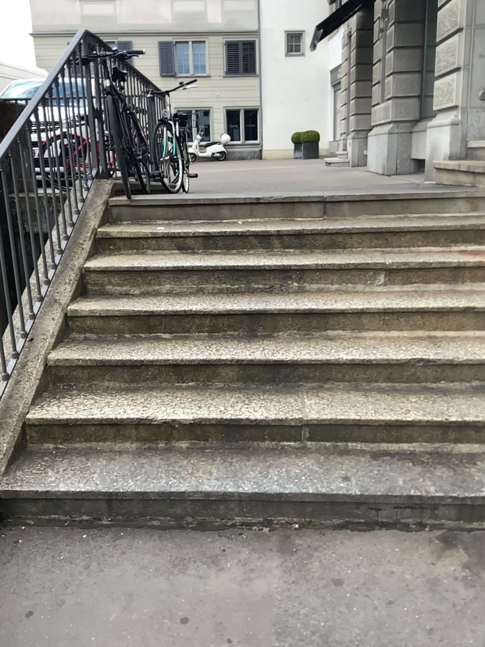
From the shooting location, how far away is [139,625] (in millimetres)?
2068

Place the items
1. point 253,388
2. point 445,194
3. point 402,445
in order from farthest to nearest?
1. point 445,194
2. point 253,388
3. point 402,445

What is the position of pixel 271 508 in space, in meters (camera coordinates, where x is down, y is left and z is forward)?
(0.78, -0.12, 2.58)

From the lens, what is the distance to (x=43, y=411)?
114 inches

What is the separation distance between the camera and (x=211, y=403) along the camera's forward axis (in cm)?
294

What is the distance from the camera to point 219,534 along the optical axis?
254 centimetres

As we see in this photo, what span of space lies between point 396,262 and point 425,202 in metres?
0.58

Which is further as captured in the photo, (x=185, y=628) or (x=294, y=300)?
(x=294, y=300)

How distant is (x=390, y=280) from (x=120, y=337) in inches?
62.6

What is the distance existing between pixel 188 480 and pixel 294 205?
2150mm

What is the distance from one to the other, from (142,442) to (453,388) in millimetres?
1499

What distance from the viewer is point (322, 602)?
214 cm

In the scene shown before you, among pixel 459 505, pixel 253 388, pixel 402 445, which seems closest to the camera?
pixel 459 505

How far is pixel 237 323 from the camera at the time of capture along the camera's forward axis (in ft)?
11.1

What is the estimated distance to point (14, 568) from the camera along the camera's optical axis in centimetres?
234

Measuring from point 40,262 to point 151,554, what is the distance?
5.99 ft

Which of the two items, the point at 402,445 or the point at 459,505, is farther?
the point at 402,445

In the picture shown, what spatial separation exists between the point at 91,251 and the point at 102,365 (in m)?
1.11

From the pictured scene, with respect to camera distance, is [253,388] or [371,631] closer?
[371,631]

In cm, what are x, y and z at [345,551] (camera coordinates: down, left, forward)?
(89, -40, 239)

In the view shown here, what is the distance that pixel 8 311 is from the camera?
3.05 m

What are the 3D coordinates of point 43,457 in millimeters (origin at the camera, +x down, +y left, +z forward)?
(603, 903, 2768)

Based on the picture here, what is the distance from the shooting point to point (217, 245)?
3910mm
